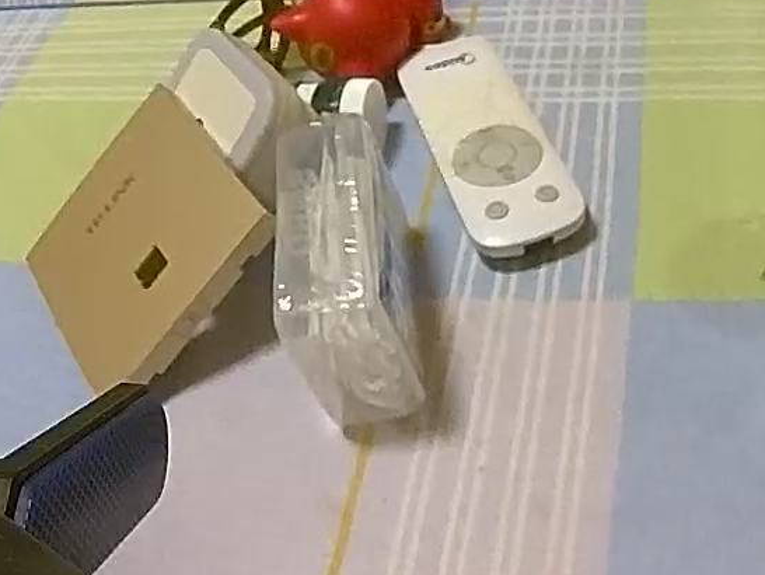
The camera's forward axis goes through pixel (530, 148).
**From the gripper camera's point of view, where exactly is the white remote? Please answer with x, y, z in centimeters using the axes x right, y down, z forward.**
(0.1, 1.5, 36.1)

